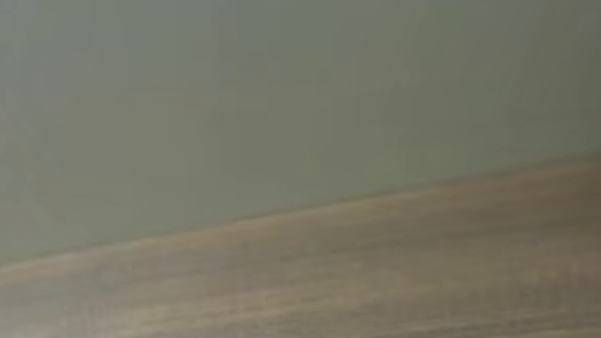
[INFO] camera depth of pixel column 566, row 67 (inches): 22.2
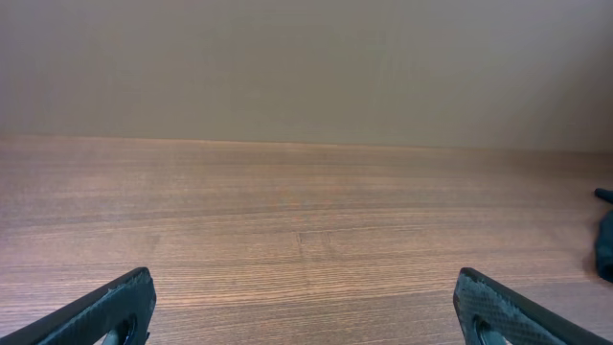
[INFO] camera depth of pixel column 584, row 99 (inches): 27.8
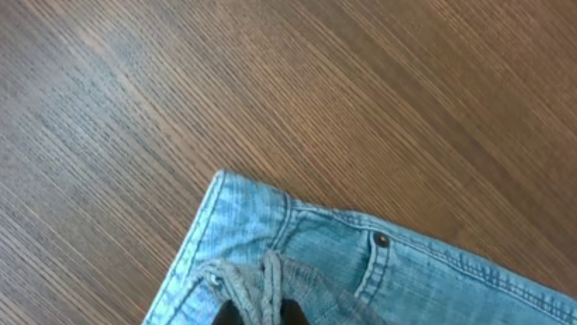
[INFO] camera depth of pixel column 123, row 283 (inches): 9.1
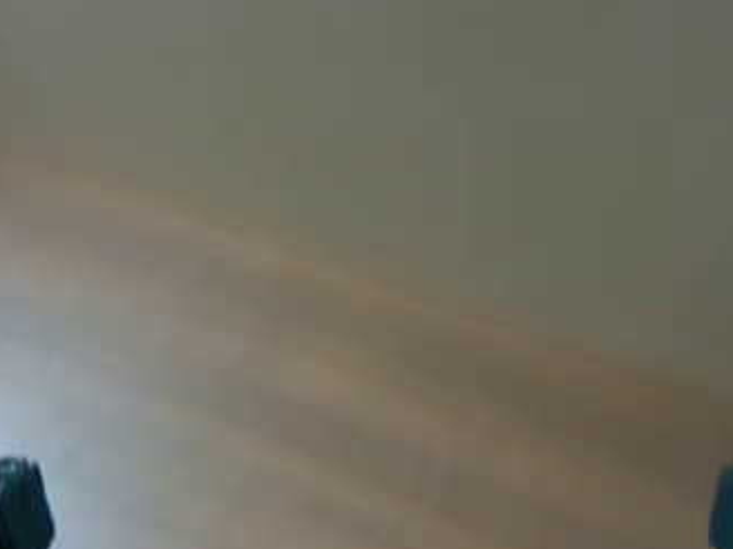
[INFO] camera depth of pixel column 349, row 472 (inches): 21.9
